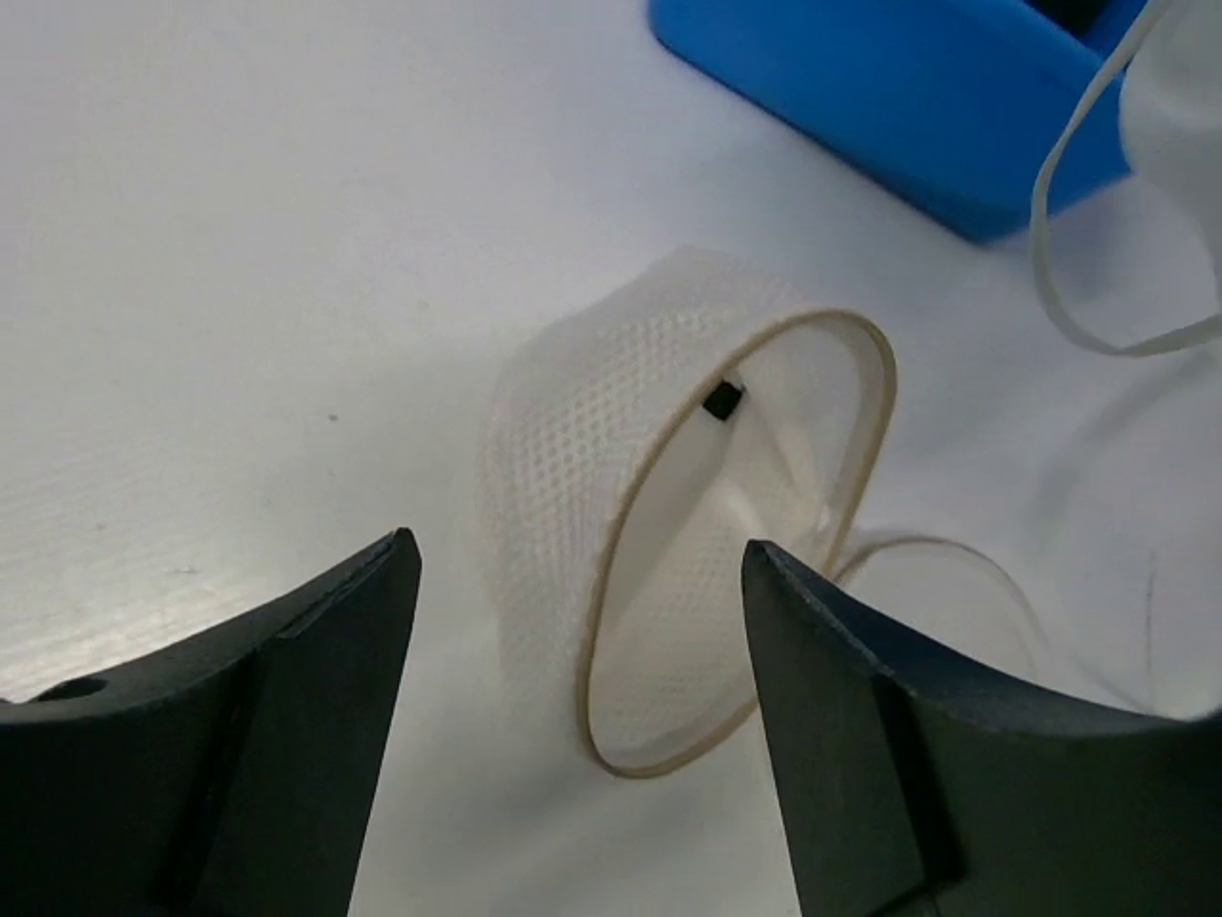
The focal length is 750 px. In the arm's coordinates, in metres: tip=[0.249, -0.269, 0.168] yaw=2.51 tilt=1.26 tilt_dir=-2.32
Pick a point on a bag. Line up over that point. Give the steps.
Bag: pixel (659, 518)
Spot straight below the gripper: (461, 642)
Gap right in the picture ~ 0.079 m
Gap up in the picture ~ 0.054 m
Picture right, in the arm's axes = (cos(yaw), sin(yaw)) = (cos(2.51), sin(2.51)) = (-0.807, 0.590)
Picture up, in the arm's axes = (-sin(yaw), cos(yaw)) = (-0.590, -0.807)
Move = gap right * picture right + gap up * picture up = 0.079 * (-0.807, 0.590) + 0.054 * (-0.590, -0.807) = (-0.096, 0.003) m
New position = tip + move = (0.249, -0.269) + (-0.096, 0.003) = (0.153, -0.266) m
Distance to move = sqrt((-0.096)**2 + 0.003**2) = 0.096 m
Already lined up (within 0.02 m)? 0.096 >= 0.02, so no
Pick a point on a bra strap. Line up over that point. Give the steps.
Bra strap: pixel (1043, 214)
Spot straight below the gripper: (461, 642)
Gap right in the picture ~ 0.284 m
Gap up in the picture ~ 0.231 m
Picture right, in the arm's axes = (cos(yaw), sin(yaw)) = (cos(2.51), sin(2.51)) = (-0.807, 0.590)
Picture up, in the arm's axes = (-sin(yaw), cos(yaw)) = (-0.590, -0.807)
Move = gap right * picture right + gap up * picture up = 0.284 * (-0.807, 0.590) + 0.231 * (-0.590, -0.807) = (-0.365, -0.019) m
New position = tip + move = (0.249, -0.269) + (-0.365, -0.019) = (-0.116, -0.288) m
Distance to move = sqrt((-0.365)**2 + (-0.019)**2) = 0.365 m
Already lined up (within 0.02 m)? 0.365 >= 0.02, so no
